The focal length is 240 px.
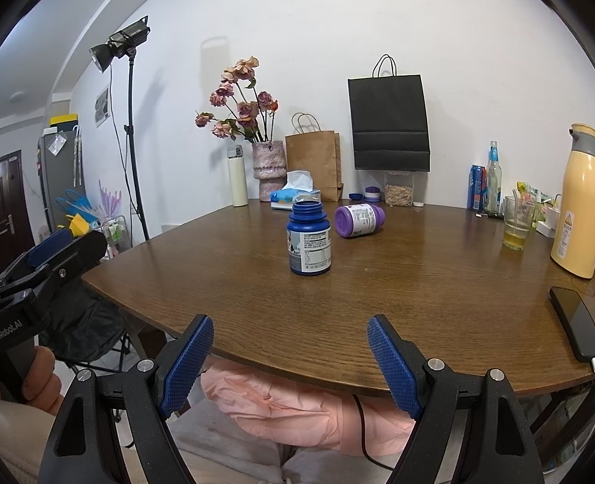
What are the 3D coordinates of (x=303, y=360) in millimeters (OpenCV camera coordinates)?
(6, 103, 189)

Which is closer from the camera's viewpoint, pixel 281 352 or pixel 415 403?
pixel 415 403

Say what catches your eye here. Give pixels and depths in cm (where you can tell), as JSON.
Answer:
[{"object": "phone", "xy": [575, 317]}, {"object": "purple bottle", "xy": [359, 219], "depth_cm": 44.9}, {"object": "yellow thermos", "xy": [577, 209]}, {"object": "glass", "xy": [518, 228]}]

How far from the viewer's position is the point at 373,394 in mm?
154

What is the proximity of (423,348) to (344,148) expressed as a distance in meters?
0.81

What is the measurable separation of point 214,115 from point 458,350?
1.22 metres

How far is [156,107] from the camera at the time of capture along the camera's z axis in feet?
3.61

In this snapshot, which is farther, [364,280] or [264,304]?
[364,280]

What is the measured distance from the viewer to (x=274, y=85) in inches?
33.02

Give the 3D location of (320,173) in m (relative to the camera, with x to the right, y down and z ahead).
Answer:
(0.086, -0.253, 0.845)

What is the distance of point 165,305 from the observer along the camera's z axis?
27.7 cm

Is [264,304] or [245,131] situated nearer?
[264,304]

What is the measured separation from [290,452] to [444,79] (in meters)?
1.12

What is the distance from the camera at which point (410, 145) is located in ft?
2.08

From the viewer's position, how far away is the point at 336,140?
0.82m

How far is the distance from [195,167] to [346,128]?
2.590 feet

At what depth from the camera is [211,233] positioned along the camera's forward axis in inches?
22.61

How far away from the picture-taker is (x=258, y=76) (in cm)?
84.5
